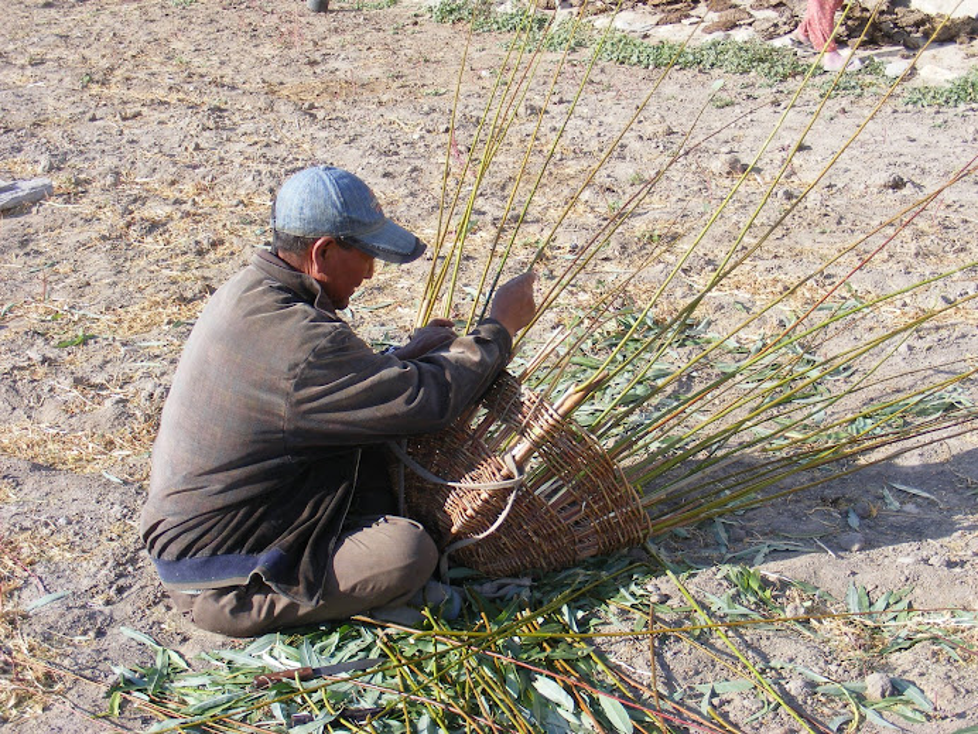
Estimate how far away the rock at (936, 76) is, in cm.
610.5
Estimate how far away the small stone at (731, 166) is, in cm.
498.0
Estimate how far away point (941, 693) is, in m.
1.990
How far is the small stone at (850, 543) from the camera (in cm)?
247.9
